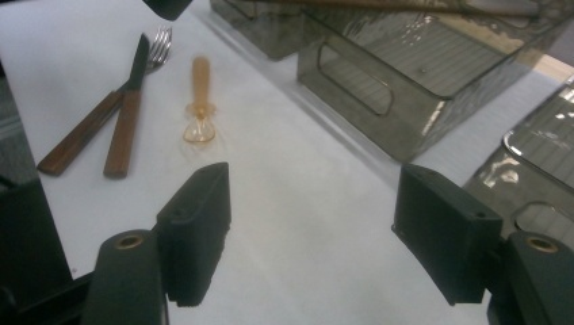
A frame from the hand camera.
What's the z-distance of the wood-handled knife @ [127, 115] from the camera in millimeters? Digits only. 261
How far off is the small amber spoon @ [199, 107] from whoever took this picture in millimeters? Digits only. 278
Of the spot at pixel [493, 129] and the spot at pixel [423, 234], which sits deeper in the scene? spot at pixel [493, 129]
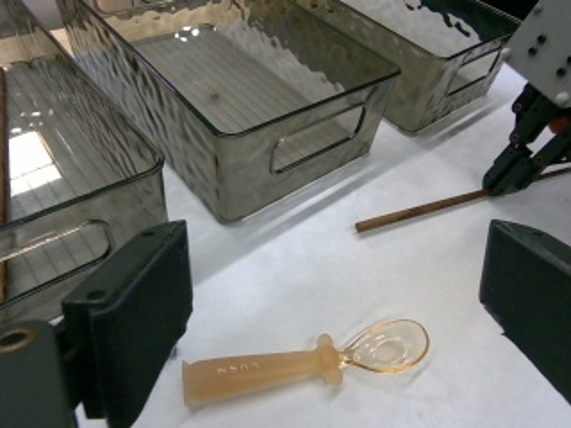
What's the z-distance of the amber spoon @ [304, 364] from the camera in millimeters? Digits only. 199
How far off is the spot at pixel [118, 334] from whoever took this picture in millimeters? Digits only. 66
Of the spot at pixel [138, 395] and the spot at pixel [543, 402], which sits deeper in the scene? spot at pixel [543, 402]
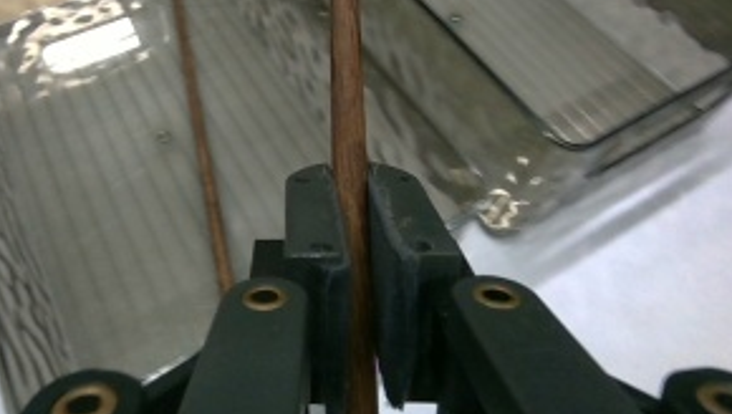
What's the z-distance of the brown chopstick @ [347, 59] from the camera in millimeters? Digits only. 119
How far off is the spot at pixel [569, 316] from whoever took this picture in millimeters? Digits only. 248
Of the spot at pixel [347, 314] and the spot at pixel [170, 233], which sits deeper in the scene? spot at pixel [170, 233]
